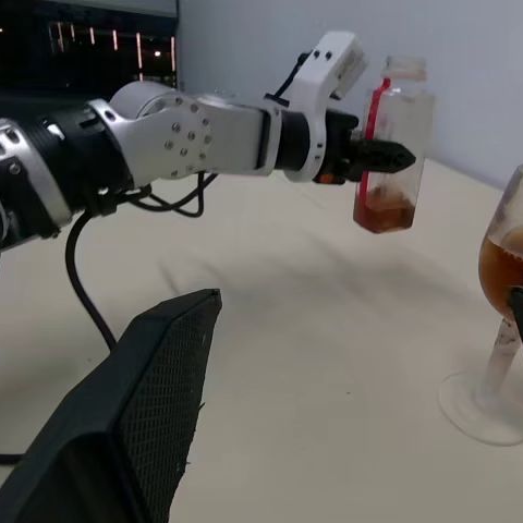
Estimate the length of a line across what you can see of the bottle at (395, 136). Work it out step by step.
Physical size ≈ 15.6 cm
Endpoints: (382, 232), (407, 58)
Size in the image = √((407 - 382)² + (232 - 58)²) = 176 px
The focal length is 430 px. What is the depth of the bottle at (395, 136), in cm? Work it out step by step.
Depth = focal length · physical size / size in the image = 430 · 15.6 / 176 = 38.1 cm
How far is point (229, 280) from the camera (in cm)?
43.3
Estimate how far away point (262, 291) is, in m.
0.423
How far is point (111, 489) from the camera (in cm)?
6.0
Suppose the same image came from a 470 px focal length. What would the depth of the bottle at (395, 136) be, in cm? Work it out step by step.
Depth = focal length · physical size / size in the image = 470 · 15.6 / 176 = 41.7 cm
